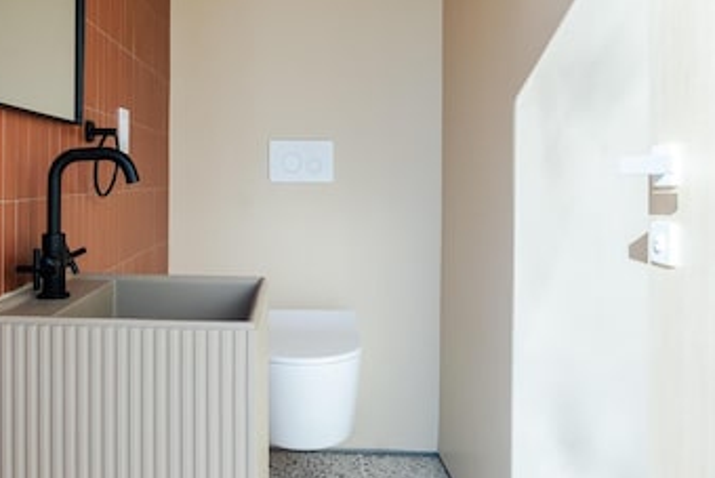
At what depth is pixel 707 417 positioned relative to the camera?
0.97 metres

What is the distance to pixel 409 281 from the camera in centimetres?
280

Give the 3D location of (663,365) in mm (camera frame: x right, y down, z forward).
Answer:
(426, 179, 1092)

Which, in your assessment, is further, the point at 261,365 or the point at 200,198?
the point at 200,198

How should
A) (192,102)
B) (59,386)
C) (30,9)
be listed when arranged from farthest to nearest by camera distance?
(192,102) > (30,9) > (59,386)

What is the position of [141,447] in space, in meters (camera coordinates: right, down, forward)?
(-0.31, 0.29, 1.00)

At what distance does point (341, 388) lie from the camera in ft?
6.98

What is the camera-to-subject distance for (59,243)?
119cm

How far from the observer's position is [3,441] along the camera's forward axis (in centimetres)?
100

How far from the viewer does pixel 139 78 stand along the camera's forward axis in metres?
2.16

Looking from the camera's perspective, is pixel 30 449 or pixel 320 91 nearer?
pixel 30 449

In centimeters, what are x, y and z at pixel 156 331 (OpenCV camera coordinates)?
(-28, 13, 99)

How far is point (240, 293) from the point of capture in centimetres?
143

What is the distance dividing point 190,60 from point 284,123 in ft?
1.41

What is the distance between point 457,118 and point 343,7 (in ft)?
2.08

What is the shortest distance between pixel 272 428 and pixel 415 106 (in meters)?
1.32

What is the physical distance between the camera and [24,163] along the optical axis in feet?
4.00

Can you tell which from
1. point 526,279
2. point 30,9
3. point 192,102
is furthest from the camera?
point 192,102

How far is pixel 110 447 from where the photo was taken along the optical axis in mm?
999

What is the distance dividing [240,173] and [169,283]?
136cm

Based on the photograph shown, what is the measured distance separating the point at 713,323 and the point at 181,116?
2.14m

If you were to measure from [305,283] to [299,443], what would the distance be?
79 centimetres
